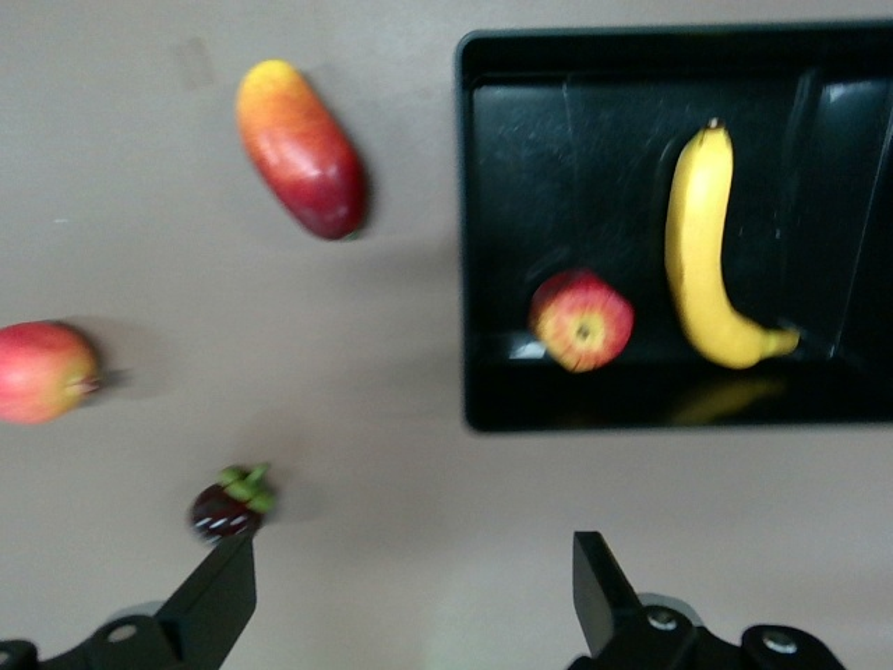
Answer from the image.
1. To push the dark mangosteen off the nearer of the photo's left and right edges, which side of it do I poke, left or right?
right
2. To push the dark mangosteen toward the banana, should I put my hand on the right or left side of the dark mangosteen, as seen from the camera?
left
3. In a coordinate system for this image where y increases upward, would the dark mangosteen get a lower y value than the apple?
yes
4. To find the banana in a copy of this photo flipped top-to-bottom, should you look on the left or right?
right
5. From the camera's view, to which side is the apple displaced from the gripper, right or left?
right
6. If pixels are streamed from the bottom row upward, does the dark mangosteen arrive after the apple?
no
